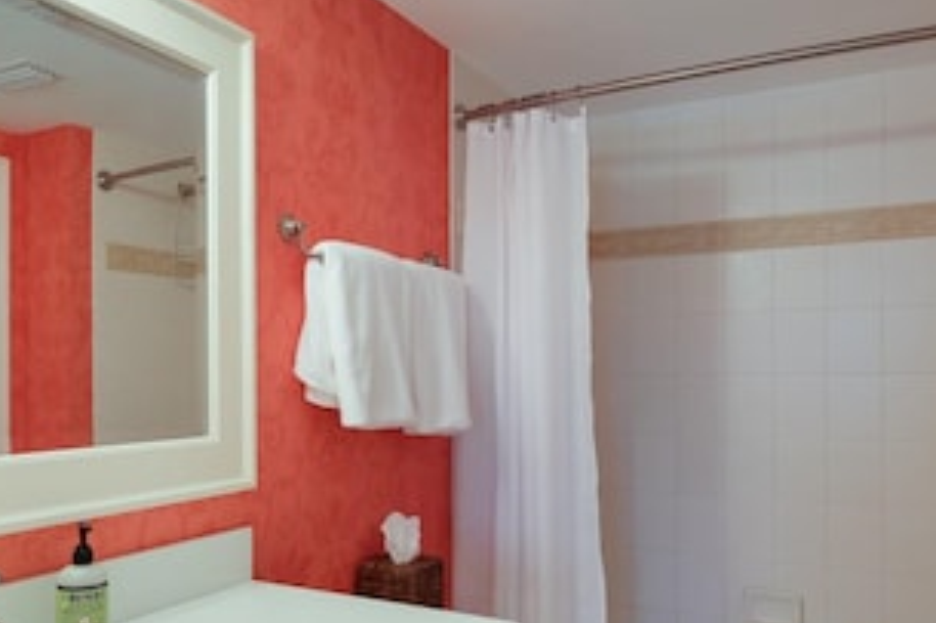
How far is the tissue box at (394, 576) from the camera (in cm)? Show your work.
Endpoints: (355, 571), (446, 584)
Physical span ≈ 20.1 cm
Span in the image = √((446 - 355)² + (584 - 571)²) = 92 px
Focal length ≈ 820 px
Depth = focal length × physical span / span in the image = 820 × 20.1 / 92 = 179.2 cm
